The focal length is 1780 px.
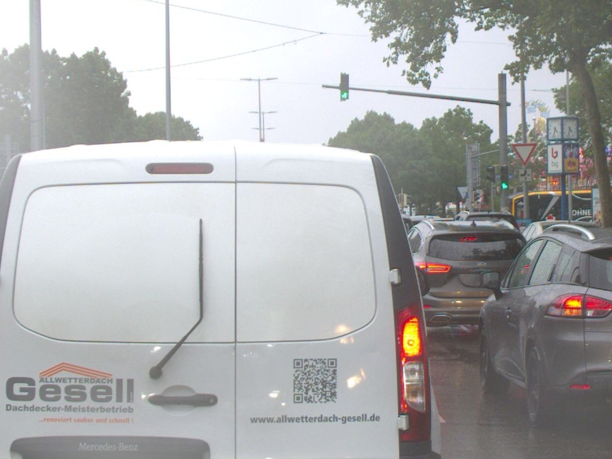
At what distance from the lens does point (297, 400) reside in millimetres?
6033

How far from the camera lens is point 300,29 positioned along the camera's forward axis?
594cm

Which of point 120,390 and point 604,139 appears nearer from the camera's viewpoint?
point 120,390

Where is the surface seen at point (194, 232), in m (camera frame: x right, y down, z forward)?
(-0.38, 0.01, 6.03)

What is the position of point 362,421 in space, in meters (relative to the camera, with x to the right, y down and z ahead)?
(0.19, 0.65, 6.05)

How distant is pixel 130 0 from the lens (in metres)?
6.01

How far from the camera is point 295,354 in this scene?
6016 mm

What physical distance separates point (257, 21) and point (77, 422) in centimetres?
147

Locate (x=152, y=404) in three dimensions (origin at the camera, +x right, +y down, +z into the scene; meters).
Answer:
(-0.52, 0.58, 5.97)

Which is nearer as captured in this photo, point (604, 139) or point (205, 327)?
point (205, 327)

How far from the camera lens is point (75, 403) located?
597cm

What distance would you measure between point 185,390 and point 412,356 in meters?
0.78

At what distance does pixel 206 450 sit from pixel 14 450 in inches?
26.0

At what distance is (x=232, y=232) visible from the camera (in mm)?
6034

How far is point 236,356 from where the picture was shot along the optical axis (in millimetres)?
6009

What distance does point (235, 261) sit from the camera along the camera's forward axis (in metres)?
6.03

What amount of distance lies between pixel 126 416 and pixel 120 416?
7cm

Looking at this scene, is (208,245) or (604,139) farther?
(604,139)

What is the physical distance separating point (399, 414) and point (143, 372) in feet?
2.90

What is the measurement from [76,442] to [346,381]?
931 mm

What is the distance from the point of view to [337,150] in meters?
6.12
